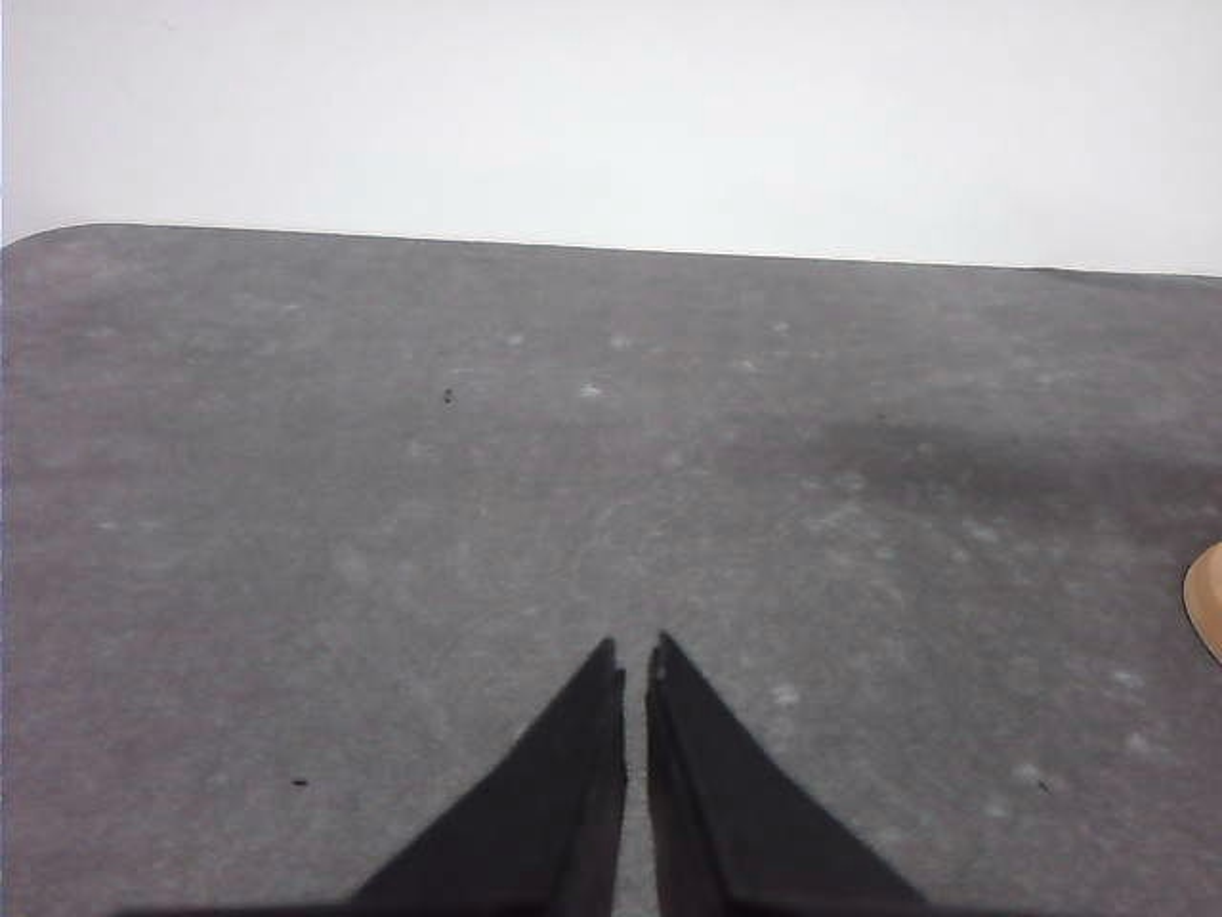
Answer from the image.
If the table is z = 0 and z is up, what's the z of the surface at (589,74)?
about 5.2 inches

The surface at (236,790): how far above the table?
about 0.0 inches

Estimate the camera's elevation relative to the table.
about 8.4 inches

